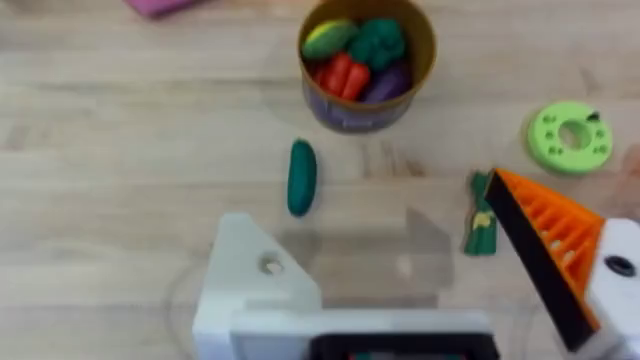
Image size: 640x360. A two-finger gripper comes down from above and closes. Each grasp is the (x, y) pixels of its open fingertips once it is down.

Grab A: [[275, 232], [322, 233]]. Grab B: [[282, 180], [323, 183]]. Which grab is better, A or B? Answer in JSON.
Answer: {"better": "B", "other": "misses"}

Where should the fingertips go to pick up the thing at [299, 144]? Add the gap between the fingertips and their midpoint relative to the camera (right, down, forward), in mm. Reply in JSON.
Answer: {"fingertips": [[280, 178], [325, 181]], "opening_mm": 53, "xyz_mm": [-17, -5, 429]}

